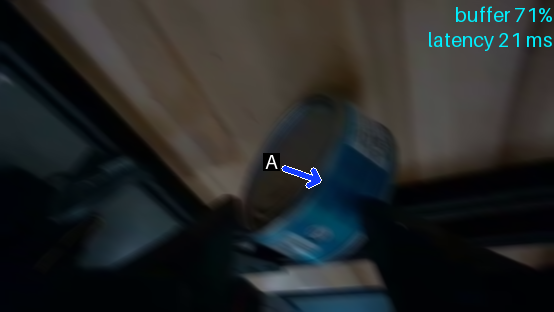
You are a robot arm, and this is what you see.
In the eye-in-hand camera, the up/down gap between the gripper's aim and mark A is 14 mm up.
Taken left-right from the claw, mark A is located 4 mm right.
